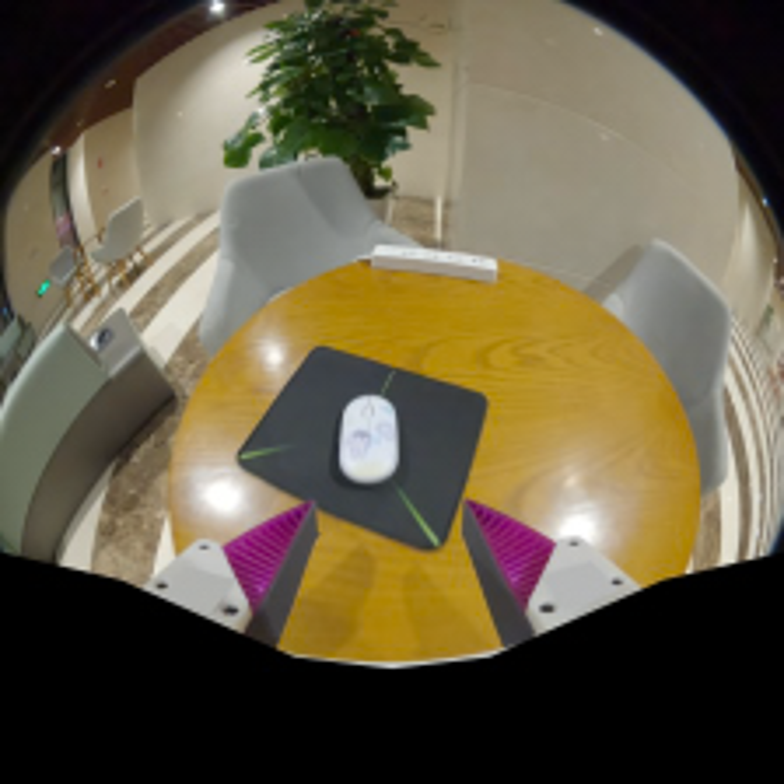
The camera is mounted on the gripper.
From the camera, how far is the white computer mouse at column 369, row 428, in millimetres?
315 millimetres.
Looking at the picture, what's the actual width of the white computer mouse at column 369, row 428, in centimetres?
5.7 centimetres.
